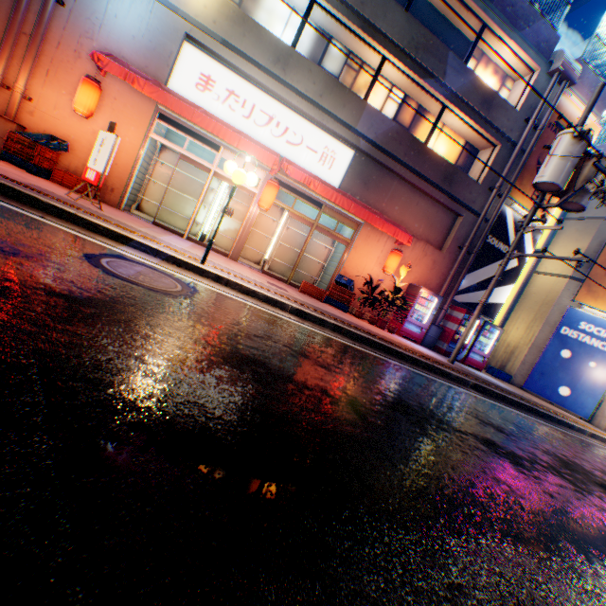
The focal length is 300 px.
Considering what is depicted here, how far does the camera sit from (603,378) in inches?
520

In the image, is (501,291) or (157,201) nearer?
(157,201)

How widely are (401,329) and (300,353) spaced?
8545 millimetres

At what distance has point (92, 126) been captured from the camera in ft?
28.1

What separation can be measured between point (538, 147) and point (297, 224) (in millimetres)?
10044

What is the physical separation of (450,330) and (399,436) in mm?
10861

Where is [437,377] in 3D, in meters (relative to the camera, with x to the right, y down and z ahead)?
(3.33, 1.83, 7.48)

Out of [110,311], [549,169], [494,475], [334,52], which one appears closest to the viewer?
[110,311]

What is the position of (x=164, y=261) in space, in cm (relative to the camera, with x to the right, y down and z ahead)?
(-257, -76, 562)

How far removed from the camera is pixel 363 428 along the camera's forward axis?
8.66ft

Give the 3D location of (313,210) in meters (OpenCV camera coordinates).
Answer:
(0.45, -3.85, 12.62)

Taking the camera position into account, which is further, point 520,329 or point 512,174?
point 520,329

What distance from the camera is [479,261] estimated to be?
12.6m

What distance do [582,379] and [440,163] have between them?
11508 millimetres

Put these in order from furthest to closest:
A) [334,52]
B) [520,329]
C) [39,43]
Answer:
[520,329] → [334,52] → [39,43]

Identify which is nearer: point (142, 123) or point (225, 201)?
point (142, 123)

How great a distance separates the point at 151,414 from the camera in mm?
1603

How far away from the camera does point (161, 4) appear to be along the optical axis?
8344 millimetres

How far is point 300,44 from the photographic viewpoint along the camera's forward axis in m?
10.3

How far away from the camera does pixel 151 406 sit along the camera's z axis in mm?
1656

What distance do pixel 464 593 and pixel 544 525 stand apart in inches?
64.5

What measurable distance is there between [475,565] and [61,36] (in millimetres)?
12832

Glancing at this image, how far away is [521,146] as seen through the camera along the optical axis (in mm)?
11664
